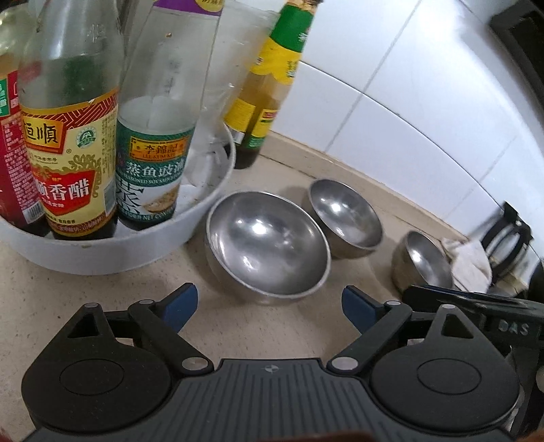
How far is the white cloth at (471, 258) from where the picture was taken (inches)?
=> Approximately 18 inches
distance camera the largest bowl at (269, 245)
(Unit: inches)
=> Approximately 10 inches
Estimate the camera's range to the white round rack at (164, 242). (Unit: inches)
=> Approximately 8 inches
Tell me how far into the scene pixel (225, 179) sits, measured from the camera. (Unit: inches)
=> Approximately 9 inches
Quick one: depth of the small bowl at (425, 258) (inches)?
=> Approximately 14 inches
Length of the straight line joining pixel (410, 35) and the white round rack at (164, 242) (inches)?
=> Approximately 16 inches
Camera distance of pixel (339, 326) (inches)?
=> Approximately 10 inches
